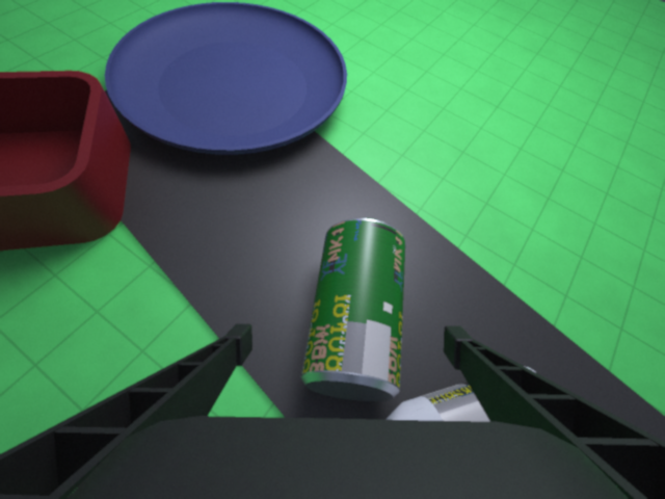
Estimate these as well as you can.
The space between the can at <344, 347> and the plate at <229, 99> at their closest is 4.6 inches.
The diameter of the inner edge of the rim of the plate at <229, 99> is 9.9 inches.
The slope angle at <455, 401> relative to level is 37°.
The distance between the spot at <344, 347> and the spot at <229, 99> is 12.8 inches.
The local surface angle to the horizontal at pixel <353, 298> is 12°.
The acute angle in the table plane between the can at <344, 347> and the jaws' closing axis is 83°.
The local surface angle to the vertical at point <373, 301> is 79°.
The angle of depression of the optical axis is 59°.
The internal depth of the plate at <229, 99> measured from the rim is 1.0 inches.
